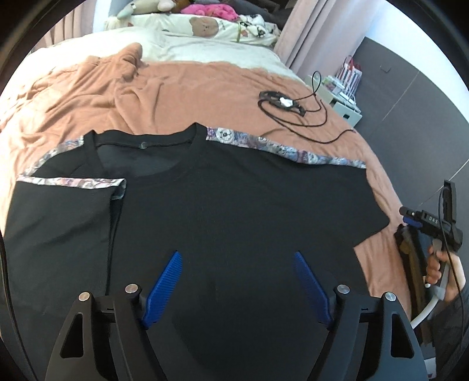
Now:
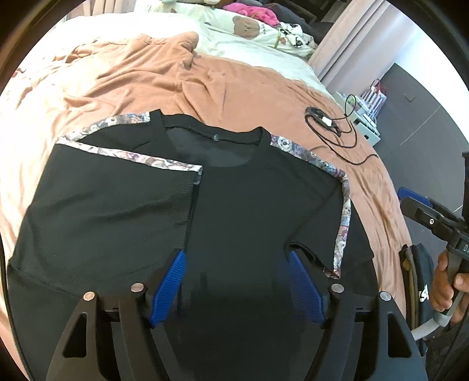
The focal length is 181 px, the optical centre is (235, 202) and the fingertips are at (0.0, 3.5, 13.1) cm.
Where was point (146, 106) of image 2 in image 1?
[84, 129]
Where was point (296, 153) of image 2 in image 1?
[241, 142]
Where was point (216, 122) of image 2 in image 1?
[146, 129]
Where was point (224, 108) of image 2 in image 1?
[156, 113]
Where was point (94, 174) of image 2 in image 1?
[42, 204]
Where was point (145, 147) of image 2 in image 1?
[79, 170]
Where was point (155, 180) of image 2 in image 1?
[83, 201]
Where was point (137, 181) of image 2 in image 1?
[69, 205]
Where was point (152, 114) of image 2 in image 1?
[85, 137]
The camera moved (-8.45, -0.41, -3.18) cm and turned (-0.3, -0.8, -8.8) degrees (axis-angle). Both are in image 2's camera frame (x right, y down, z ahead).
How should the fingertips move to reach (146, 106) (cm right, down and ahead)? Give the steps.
Same point in image 1: (84, 129)
Lens distortion: too large to triangulate
Estimated depth ≈ 23.9 cm
Right of the camera ≈ -14.4 cm
Down from the camera ≈ -15.8 cm
From the fingertips = (right, down, depth) − fingertips = (-14.4, -15.8, 23.9) − (0.0, 3.5, 13.1) = (-14.4, -19.3, 10.8) cm
Would the fingertips close on that exact spot? no
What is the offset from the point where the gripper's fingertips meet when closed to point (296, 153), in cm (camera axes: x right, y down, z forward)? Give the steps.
Same point in image 1: (241, 142)
Lens distortion: too large to triangulate
Estimated depth ≈ 31.5 cm
Right of the camera ≈ 11.5 cm
Down from the camera ≈ -9.2 cm
From the fingertips = (right, down, depth) − fingertips = (11.5, -9.2, 31.5) − (0.0, 3.5, 13.1) = (11.5, -12.7, 18.4) cm
Would the fingertips close on that exact spot? no
